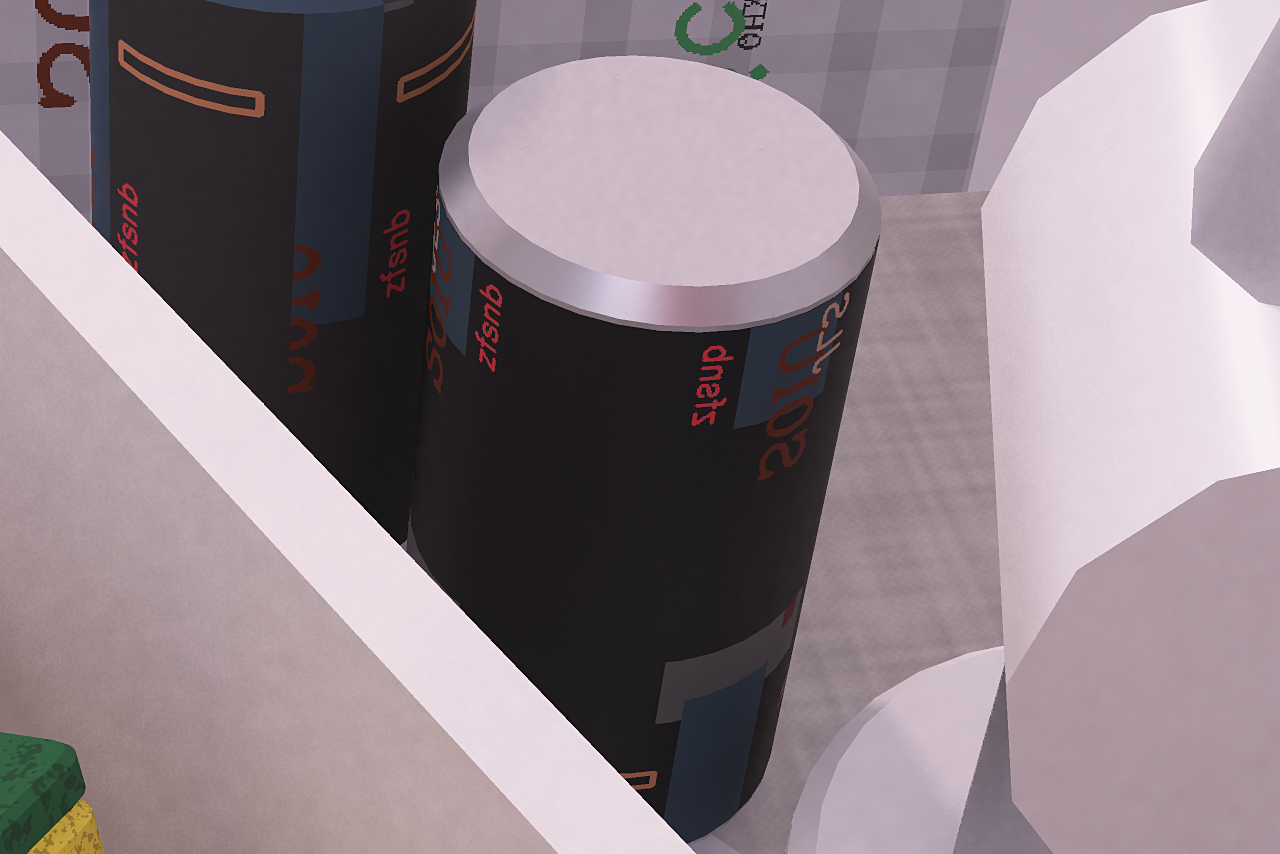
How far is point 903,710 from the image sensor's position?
0.46 metres

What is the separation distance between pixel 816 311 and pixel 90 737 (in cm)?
12.5

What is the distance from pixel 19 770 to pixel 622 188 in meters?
0.16

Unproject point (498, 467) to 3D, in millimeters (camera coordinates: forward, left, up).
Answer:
(419, 21, -6)

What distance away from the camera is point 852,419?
22.39 inches

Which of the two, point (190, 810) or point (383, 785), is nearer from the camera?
point (383, 785)

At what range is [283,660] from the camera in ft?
0.93

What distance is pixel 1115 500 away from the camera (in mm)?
328

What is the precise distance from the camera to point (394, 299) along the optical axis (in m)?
0.47

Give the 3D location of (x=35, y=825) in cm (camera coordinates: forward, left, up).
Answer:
(28.0, 6.0, -4.0)

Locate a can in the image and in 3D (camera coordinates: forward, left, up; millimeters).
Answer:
(641, 402), at (401, 0, 3)

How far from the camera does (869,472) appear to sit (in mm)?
557

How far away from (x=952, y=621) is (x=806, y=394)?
0.412 feet

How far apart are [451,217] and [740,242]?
0.04 metres

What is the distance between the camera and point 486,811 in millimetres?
257

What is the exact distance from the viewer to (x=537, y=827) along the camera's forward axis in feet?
0.82

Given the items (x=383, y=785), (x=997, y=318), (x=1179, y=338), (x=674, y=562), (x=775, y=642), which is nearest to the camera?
(x=383, y=785)
